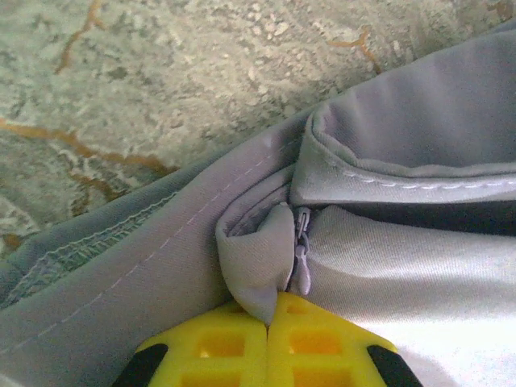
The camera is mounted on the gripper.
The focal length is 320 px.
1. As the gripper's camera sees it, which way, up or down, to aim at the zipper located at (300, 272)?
up
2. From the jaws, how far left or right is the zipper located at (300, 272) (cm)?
0.8 right
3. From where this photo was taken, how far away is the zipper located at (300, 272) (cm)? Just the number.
8.0
